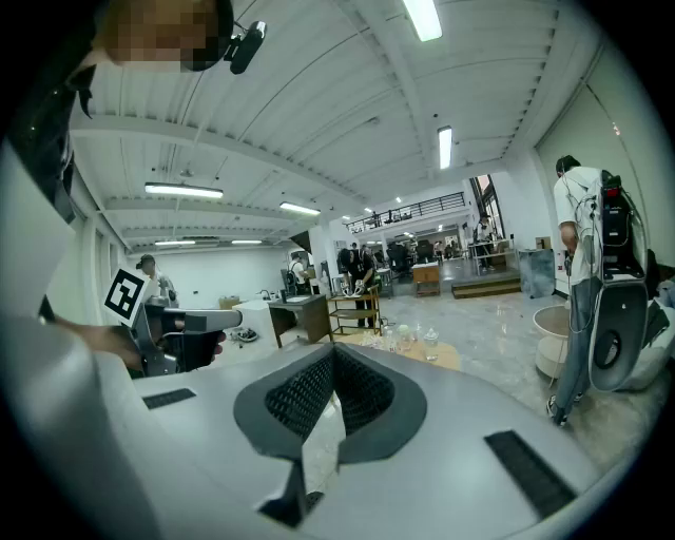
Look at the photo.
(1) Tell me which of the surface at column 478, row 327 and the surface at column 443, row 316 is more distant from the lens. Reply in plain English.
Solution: When the surface at column 478, row 327 and the surface at column 443, row 316 are compared by camera distance, the farther is the surface at column 443, row 316.
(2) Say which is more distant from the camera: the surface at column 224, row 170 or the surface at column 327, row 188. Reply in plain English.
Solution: Ranking the surface at column 224, row 170 and the surface at column 327, row 188 by depth, the farther comes out as the surface at column 327, row 188.
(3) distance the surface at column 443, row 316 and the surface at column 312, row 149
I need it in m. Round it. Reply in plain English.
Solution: The straight-line distance between the surface at column 443, row 316 and the surface at column 312, row 149 is 3.3m.
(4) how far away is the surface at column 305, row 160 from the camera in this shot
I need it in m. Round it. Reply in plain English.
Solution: The camera sees the surface at column 305, row 160 at a depth of 2.3m.
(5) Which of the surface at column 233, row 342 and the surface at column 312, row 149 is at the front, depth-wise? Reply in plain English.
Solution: From the camera's viewpoint, the closer of the surface at column 233, row 342 and the surface at column 312, row 149 is the surface at column 312, row 149.
